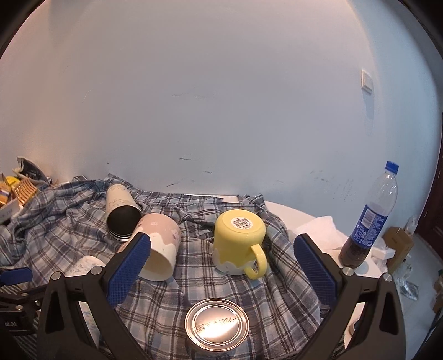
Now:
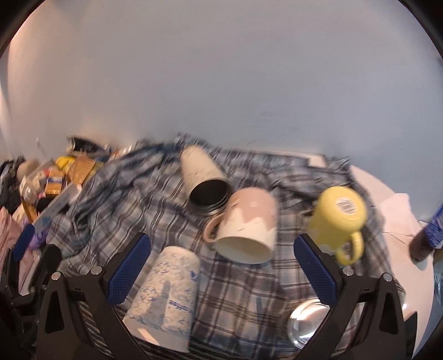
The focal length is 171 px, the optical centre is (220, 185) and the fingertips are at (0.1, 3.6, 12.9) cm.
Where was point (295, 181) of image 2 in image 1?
[204, 215]
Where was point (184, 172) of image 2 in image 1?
[107, 203]
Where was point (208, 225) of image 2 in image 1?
[121, 247]
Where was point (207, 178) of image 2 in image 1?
[121, 205]
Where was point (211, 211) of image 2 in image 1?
[126, 238]
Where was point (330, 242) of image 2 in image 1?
[234, 259]
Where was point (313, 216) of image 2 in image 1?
[214, 238]
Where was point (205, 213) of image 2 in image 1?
[121, 239]
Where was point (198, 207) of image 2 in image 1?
[115, 233]
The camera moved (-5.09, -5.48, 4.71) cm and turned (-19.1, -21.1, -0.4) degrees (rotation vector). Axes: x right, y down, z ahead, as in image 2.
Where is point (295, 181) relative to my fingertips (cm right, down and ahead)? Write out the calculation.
In image 1: (204, 215)
Lens distortion: too large to triangulate
Estimated depth ≈ 33.9 cm
Right of the camera ≈ 16.0 cm
Down from the camera ≈ -0.8 cm
From the fingertips = (right, down, depth) − fingertips = (16.0, -0.8, 33.9) − (0.1, 3.6, 12.9) = (15.9, -4.4, 21.0) cm
If I closed now, would that point be between the fingertips? no
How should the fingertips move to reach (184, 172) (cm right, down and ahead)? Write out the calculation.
In image 1: (107, 203)
Lens distortion: too large to triangulate
Estimated depth ≈ 33.7 cm
Right of the camera ≈ -7.3 cm
Down from the camera ≈ -2.7 cm
From the fingertips = (right, down, depth) − fingertips = (-7.3, -2.7, 33.7) − (0.1, 3.6, 12.9) = (-7.4, -6.3, 20.8) cm
If I closed now, would that point be between the fingertips? no
